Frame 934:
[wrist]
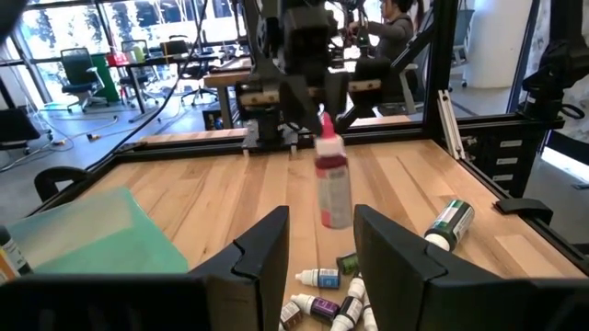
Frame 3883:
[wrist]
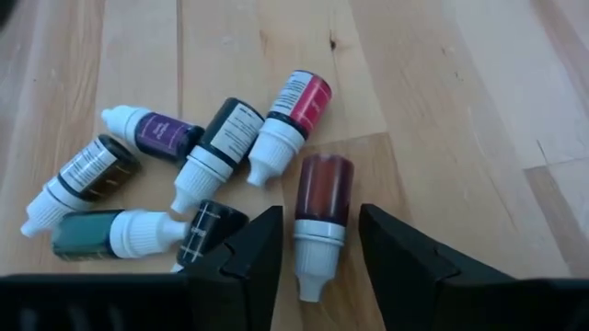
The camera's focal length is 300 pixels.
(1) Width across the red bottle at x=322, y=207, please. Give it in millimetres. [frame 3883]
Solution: 17 millimetres
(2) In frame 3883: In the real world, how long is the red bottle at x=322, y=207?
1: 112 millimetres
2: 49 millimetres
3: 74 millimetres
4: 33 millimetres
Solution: 2: 49 millimetres
